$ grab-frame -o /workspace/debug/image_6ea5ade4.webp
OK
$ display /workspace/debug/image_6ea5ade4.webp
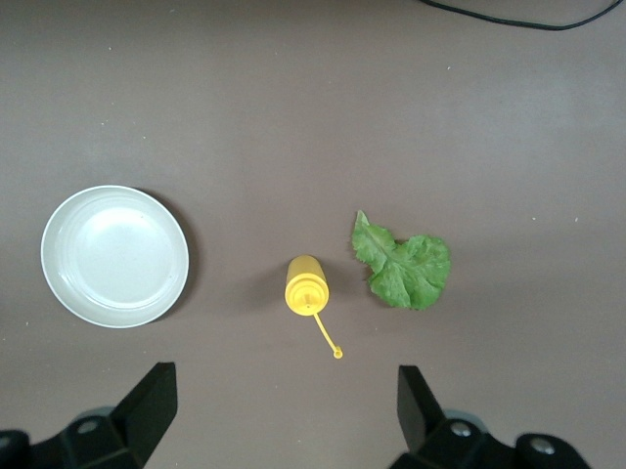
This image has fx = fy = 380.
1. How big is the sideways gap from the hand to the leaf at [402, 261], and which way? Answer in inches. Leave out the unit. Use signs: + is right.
5.5
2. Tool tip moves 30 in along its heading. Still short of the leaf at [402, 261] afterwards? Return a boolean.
False
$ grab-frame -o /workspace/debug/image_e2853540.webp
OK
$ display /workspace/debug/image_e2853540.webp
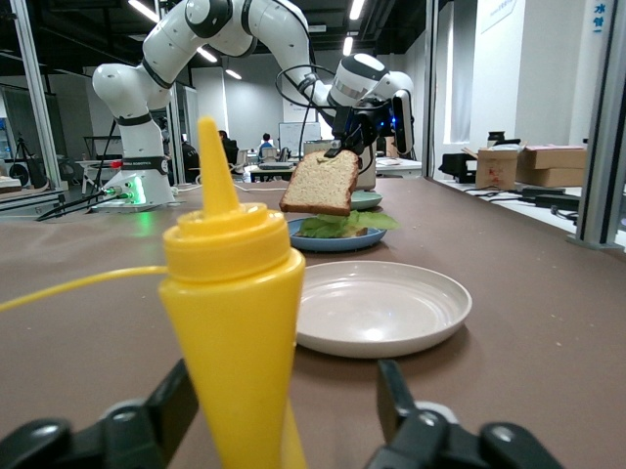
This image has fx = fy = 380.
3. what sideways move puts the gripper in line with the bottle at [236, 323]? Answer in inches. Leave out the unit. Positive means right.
-0.4
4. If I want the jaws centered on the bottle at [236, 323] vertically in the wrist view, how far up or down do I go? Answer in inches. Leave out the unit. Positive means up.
1.7
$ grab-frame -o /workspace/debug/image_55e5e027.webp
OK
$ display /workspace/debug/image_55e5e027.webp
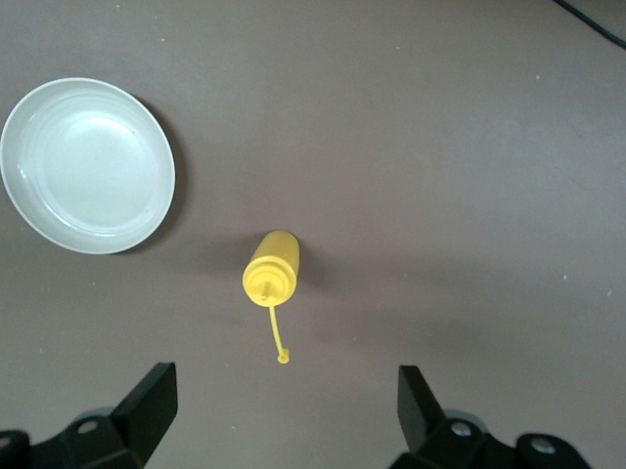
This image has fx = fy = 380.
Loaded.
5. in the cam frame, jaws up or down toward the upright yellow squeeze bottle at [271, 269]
up
